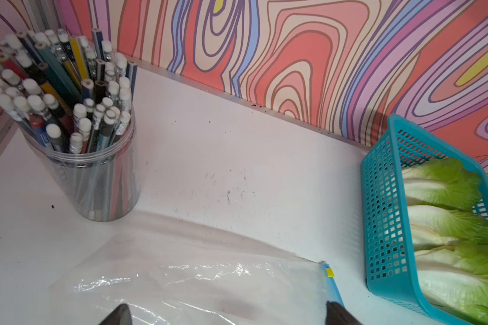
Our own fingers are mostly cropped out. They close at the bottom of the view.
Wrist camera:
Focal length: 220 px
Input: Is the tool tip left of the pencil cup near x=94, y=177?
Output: No
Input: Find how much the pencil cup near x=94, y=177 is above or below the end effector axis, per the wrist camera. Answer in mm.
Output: Up: 6 millimeters
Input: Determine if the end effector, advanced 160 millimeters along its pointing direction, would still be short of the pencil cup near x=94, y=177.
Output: No
